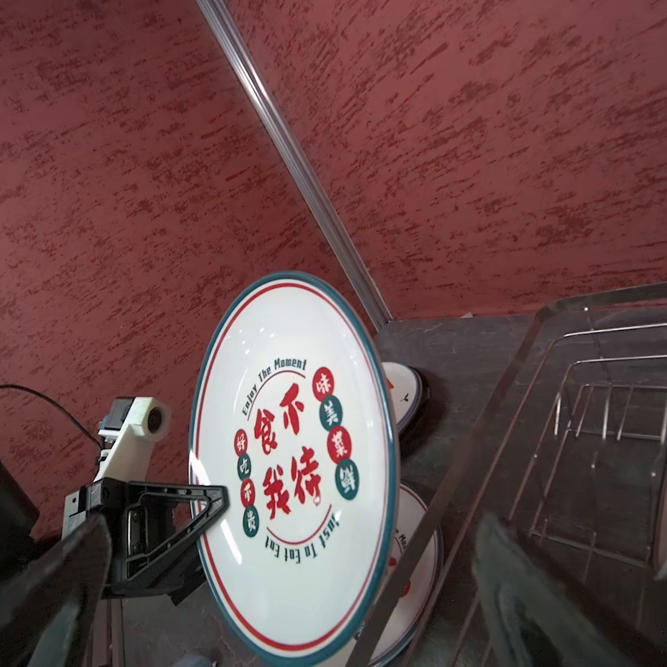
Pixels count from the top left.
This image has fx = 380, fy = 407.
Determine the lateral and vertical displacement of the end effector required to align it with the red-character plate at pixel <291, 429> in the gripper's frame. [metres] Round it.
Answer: Right by 0.01 m, then down by 0.07 m
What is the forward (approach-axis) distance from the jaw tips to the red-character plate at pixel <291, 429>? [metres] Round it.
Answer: 0.12 m
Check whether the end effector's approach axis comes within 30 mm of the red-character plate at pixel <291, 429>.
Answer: No
